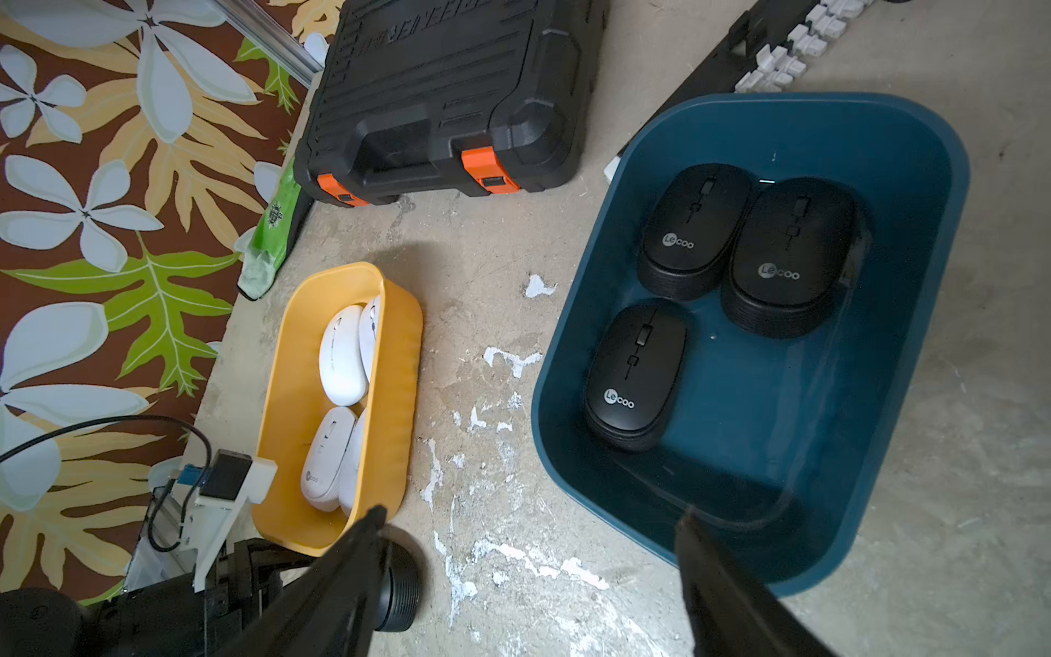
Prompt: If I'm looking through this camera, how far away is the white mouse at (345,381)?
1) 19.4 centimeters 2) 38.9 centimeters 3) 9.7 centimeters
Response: 2)

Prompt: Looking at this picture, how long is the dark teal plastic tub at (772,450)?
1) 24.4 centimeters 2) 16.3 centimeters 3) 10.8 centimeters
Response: 1)

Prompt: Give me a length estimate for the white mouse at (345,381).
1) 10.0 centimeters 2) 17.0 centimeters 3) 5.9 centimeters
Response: 1)

